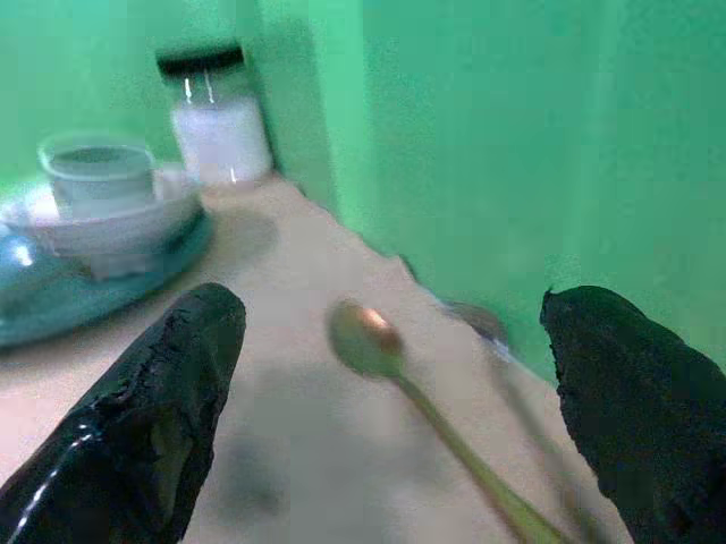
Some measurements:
what depth is the spoon near (365, 340) at
(A) 160 mm
(B) 285 mm
Answer: B
what depth is the surface at (450, 372) at
(A) 55 mm
(B) 259 mm
(C) 155 mm
(D) 93 mm
Answer: B
Which sits closer to the camera, the surface at (391, 192) or the surface at (212, 118), in this frame?
(A) the surface at (391, 192)
(B) the surface at (212, 118)
Answer: A
What's the depth of the surface at (312, 316) in this frame?
(A) 489 mm
(B) 315 mm
Answer: B
